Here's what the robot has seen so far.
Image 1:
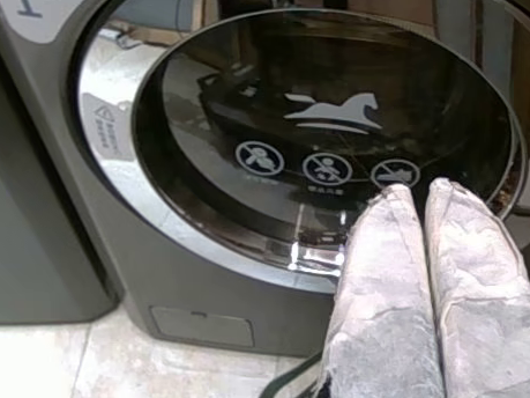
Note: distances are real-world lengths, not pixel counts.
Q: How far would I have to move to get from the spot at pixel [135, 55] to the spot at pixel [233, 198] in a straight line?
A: 22.9 cm
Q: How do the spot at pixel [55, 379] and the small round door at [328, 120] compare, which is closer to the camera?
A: the small round door at [328, 120]
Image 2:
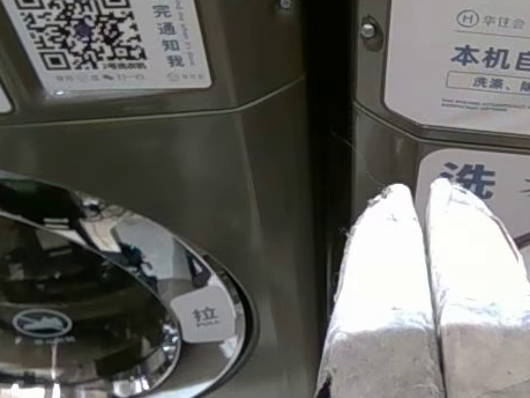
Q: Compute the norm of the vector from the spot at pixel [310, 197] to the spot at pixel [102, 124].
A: 18.3 cm
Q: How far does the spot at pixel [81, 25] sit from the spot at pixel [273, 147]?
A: 15.7 cm
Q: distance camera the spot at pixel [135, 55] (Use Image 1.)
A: 72.0 cm
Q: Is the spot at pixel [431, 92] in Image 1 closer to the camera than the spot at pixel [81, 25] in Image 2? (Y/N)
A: N
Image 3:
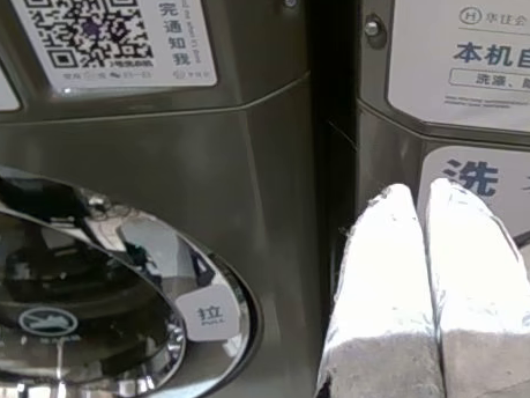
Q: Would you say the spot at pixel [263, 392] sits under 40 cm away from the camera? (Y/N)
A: N
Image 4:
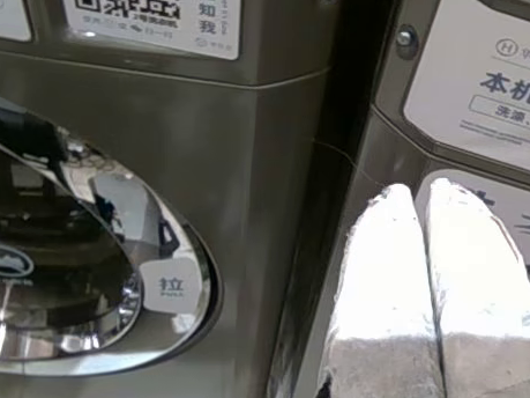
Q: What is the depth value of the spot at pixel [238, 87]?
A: 47.7 cm
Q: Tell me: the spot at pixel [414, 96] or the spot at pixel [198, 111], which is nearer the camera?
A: the spot at pixel [414, 96]
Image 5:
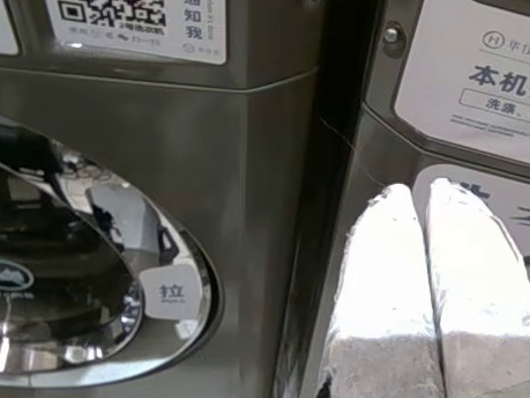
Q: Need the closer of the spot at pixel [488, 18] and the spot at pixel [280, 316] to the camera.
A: the spot at pixel [488, 18]
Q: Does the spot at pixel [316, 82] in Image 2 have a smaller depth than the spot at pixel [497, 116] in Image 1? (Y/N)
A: Y
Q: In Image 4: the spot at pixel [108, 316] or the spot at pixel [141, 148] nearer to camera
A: the spot at pixel [141, 148]
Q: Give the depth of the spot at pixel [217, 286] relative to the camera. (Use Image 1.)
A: 108.3 cm
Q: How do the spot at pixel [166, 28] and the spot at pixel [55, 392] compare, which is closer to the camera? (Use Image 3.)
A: the spot at pixel [166, 28]
